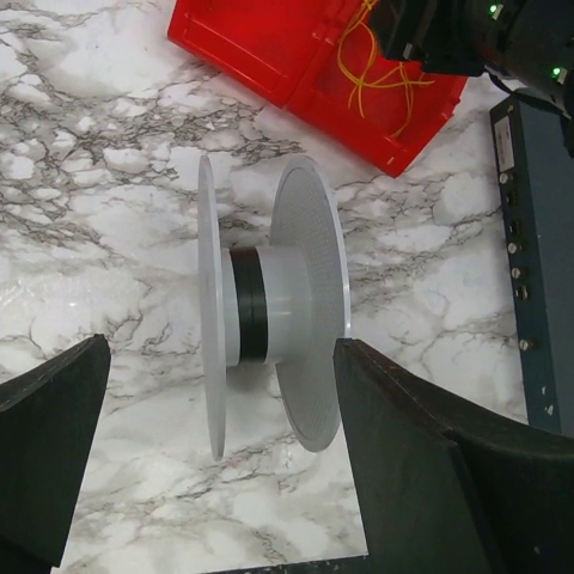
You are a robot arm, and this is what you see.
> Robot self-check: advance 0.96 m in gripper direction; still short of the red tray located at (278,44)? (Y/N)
N.
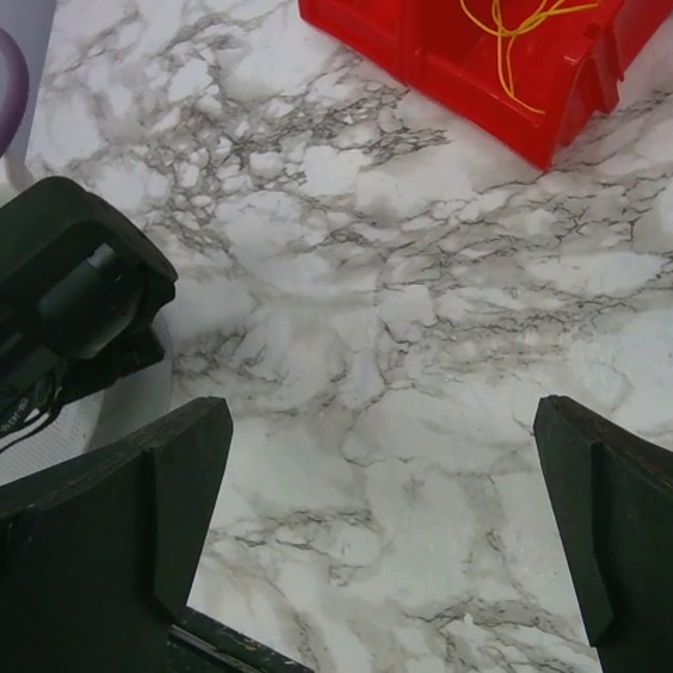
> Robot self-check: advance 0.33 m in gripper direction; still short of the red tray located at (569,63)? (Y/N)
N.
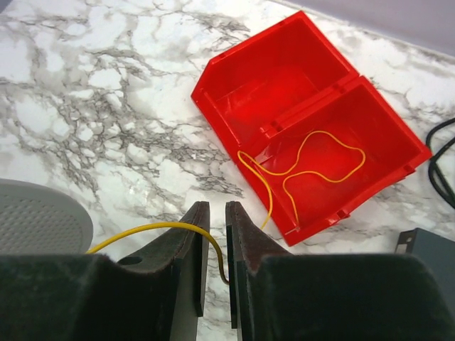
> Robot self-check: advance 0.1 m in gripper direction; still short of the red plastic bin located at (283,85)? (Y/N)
Y.
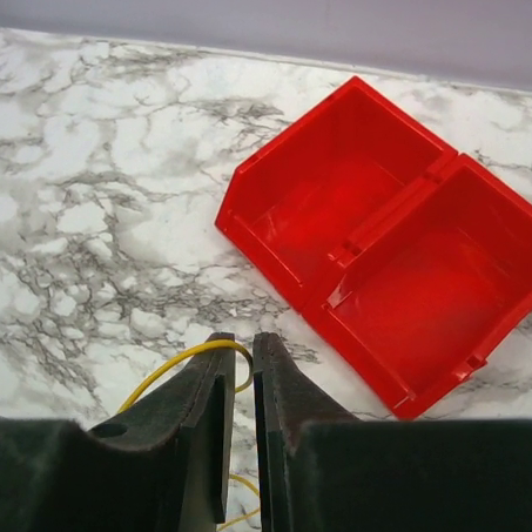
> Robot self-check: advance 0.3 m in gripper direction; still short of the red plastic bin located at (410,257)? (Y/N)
N.
